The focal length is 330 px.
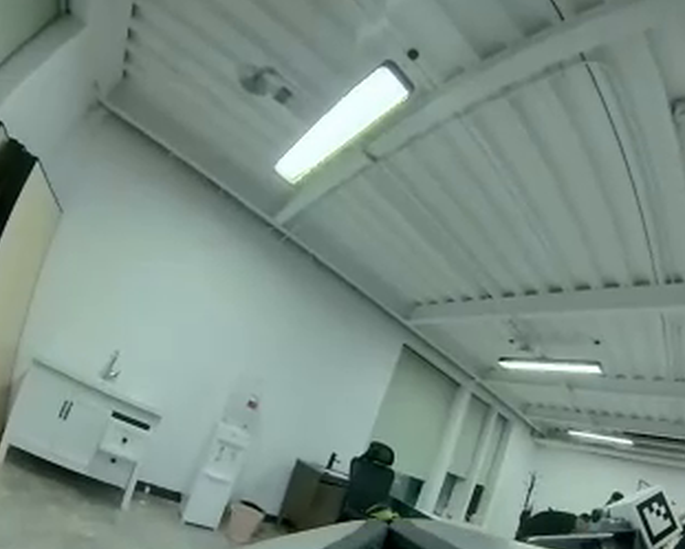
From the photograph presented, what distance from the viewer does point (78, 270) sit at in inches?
98.43

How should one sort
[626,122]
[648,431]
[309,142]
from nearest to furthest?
[626,122], [309,142], [648,431]

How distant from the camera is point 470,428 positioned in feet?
15.532

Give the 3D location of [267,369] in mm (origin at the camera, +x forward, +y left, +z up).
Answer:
(3240, 771, -931)

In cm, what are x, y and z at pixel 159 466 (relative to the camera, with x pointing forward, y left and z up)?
(247.1, 168.7, -160.4)

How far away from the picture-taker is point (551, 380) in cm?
387.7

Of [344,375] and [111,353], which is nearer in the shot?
[111,353]

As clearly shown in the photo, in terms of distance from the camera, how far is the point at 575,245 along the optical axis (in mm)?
2164

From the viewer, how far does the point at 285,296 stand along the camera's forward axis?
3510 millimetres

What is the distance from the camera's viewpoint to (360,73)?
1.931 meters

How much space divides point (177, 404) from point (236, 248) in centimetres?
158.2

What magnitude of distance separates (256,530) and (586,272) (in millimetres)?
3727

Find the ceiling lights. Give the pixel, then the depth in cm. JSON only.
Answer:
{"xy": [340, 124], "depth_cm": 181.2}

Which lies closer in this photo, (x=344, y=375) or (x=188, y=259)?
(x=188, y=259)

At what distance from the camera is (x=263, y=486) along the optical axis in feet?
9.548

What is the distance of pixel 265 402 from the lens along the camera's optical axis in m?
3.148

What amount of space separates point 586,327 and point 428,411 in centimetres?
264.0

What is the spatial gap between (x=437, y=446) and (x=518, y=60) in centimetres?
491.2
